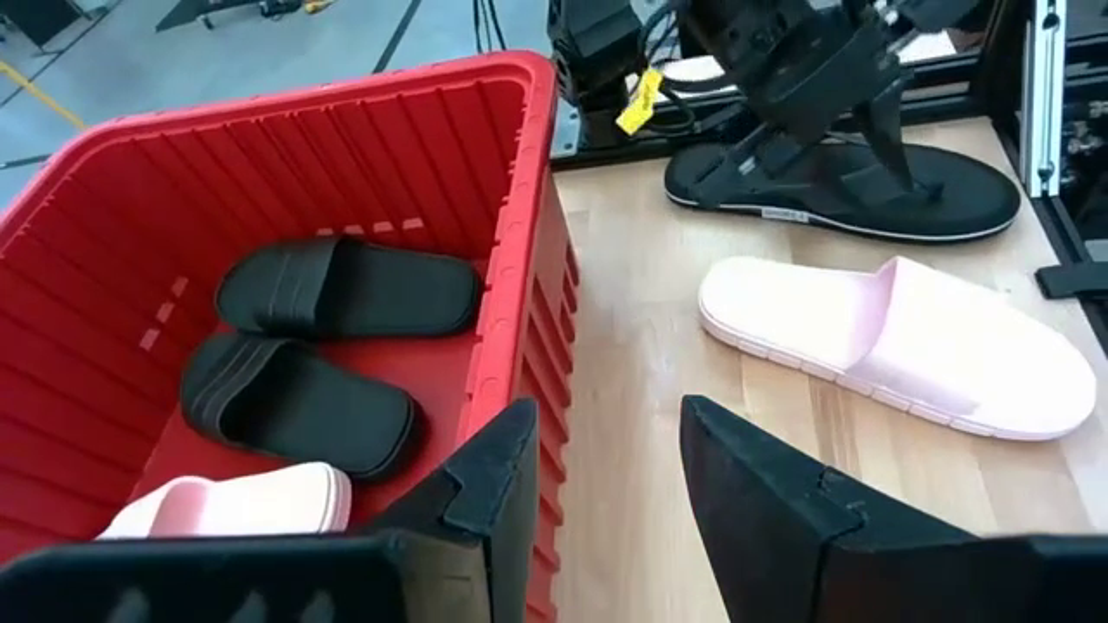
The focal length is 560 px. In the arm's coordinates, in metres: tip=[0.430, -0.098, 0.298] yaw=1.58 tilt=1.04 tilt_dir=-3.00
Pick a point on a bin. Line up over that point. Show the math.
Bin: at (393, 158)
Spot straight below the gripper: below the image
Error right in the image ≈ -0.189 m
Error up in the image ≈ 0.347 m
Image right, in the arm's axes = (cos(yaw), sin(yaw)) = (cos(1.58), sin(1.58)) = (-0.009, 1.000)
Image up, in the arm's axes = (-sin(yaw), cos(yaw)) = (-1.000, -0.009)
Move = error right * image right + error up * image up = -0.189 * (-0.009, 1.000) + 0.347 * (-1.000, -0.009) = (-0.345, -0.192) m
Target = tip + move = (0.430, -0.098) + (-0.345, -0.192) = (0.085, -0.290) m
Distance to move = sqrt((-0.345)^2 + (-0.192)^2) = 0.395 m
Lined up before moving (within 0.02 m)? 0.395 >= 0.02, so no
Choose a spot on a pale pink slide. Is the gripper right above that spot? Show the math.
Pale pink slide: at (289, 500)
Spot straight below the gripper: below the image
Error right in the image ≈ -0.267 m
Error up in the image ≈ 0.093 m
Image right, in the arm's axes = (cos(yaw), sin(yaw)) = (cos(1.58), sin(1.58)) = (-0.009, 1.000)
Image up, in the arm's axes = (-sin(yaw), cos(yaw)) = (-1.000, -0.009)
Move = error right * image right + error up * image up = -0.267 * (-0.009, 1.000) + 0.093 * (-1.000, -0.009) = (-0.091, -0.268) m
Target = tip + move = (0.430, -0.098) + (-0.091, -0.268) = (0.339, -0.366) m
Distance to move = sqrt((-0.091)^2 + (-0.268)^2) = 0.283 m
Lined up (within 0.02 m)? 0.283 >= 0.02, so no
